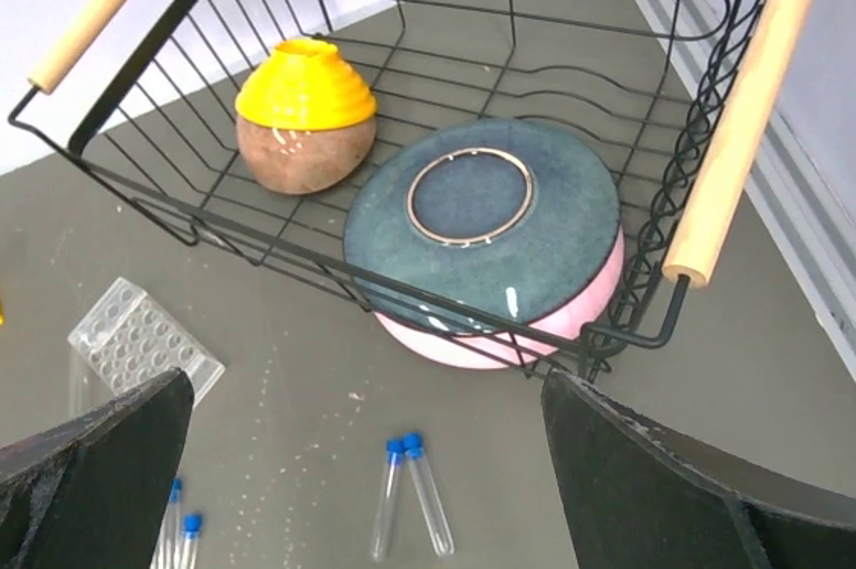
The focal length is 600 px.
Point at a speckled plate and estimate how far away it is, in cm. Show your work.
Position in the image: (494, 215)
Endpoints: (377, 172), (622, 253)
Size in the image = √((622 − 377)² + (253 − 172)²) = 258 px
True size ≈ 20.0 cm
Depth = focal length × true size ÷ size in the image = 600 × 20.0 ÷ 258 = 46.5 cm
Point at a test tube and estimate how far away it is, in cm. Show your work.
Position in the image: (439, 534)
Endpoints: (409, 433), (447, 556)
Size in the image = √((447 − 409)² + (556 − 433)²) = 129 px
True size ≈ 8.7 cm
Depth = focal length × true size ÷ size in the image = 600 × 8.7 ÷ 129 = 40.5 cm
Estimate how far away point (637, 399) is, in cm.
40.9
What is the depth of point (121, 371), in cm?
51.5
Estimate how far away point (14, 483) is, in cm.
7.8
